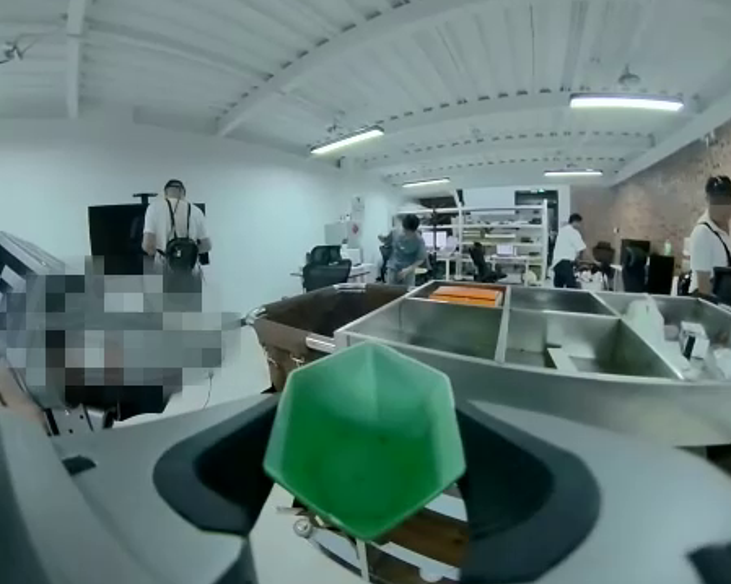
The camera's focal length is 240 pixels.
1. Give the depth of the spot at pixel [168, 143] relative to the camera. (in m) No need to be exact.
2.3
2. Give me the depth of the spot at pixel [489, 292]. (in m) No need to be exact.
0.5
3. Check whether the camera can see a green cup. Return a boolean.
true
